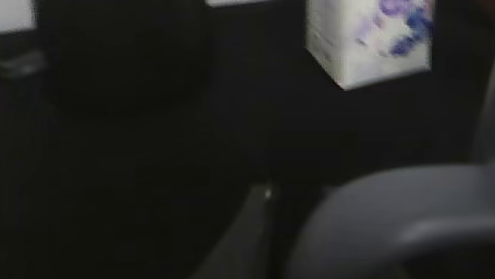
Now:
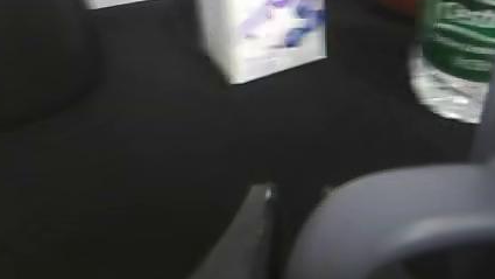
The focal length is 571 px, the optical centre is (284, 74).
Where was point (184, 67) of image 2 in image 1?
[289, 69]
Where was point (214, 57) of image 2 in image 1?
[320, 61]
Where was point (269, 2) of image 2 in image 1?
[381, 11]
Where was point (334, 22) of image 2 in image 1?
[441, 33]
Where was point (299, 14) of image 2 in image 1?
[410, 24]
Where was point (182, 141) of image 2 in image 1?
[293, 141]
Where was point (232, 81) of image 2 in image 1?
[340, 85]
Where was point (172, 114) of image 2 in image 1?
[282, 115]
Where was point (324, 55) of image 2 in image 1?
[428, 65]
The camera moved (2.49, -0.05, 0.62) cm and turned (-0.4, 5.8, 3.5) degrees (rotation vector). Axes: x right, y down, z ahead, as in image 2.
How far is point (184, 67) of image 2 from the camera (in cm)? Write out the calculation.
Same point in image 1: (289, 69)
Lens distortion: small
Without the rotation = (289, 69) rotated by (0.4, -5.8, -3.5) degrees = (231, 66)
Parallax in x = 231 − 184 = 47 px
Pixels from centre = 231 − 284 = -53 px
Depth = (focal length × move right − pixels from centre × move ahead) / parallax = (571 × 2.49 − (-53) × 0.62) / 47 = (1421.79 − (-32.86)) / 47 = 1454.65 / 47 = 31.0 cm
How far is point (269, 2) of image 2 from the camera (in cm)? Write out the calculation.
Same point in image 1: (381, 11)
Lens distortion: small
Without the rotation = (381, 11) rotated by (0.4, -5.8, -3.5) degrees = (318, 4)
Parallax in x = 318 − 269 = 49 px
Pixels from centre = 318 − 284 = 34 px
Depth = (focal length × move right − pixels from centre × move ahead) / parallax = (571 × 2.49 − 34 × 0.62) / 49 = (1421.79 − 21.08) / 49 = 1400.71 / 49 = 28.6 cm
